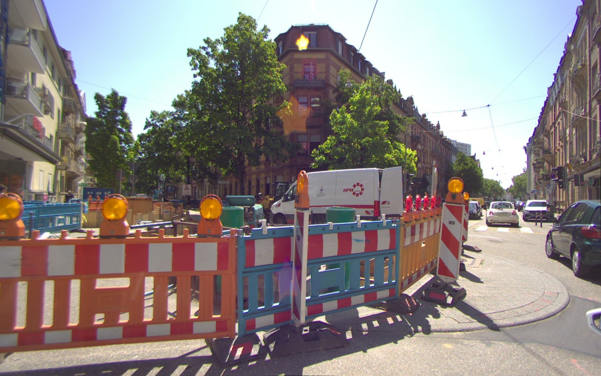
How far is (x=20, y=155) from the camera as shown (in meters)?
17.5

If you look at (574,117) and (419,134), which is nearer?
(574,117)

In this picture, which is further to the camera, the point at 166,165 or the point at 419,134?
the point at 419,134

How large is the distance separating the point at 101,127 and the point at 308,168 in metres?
22.9

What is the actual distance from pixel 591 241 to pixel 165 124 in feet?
153

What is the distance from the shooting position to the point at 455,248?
464 centimetres

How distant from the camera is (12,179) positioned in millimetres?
16819

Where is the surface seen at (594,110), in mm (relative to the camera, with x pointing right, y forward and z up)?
(19227, 20312, 5072)

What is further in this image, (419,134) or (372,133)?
(419,134)

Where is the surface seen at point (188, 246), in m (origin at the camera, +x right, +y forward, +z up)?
(-3.50, 9.41, -1.64)

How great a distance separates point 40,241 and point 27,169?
2282cm

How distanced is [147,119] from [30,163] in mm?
24326

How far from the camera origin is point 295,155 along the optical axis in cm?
2721

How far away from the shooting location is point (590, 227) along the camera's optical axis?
570 cm

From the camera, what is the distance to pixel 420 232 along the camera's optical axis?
14.6ft

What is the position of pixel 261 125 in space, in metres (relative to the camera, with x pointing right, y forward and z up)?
(-3.92, 29.61, 5.95)

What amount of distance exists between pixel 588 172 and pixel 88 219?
27501 millimetres

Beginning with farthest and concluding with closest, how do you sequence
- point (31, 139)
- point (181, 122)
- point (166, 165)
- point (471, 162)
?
point (471, 162) → point (181, 122) → point (166, 165) → point (31, 139)

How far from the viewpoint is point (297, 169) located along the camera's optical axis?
98.9 feet

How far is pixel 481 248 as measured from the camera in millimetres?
9020

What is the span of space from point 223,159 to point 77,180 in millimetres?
33744

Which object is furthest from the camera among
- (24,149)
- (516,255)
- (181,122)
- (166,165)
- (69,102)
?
(181,122)

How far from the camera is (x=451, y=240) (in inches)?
184
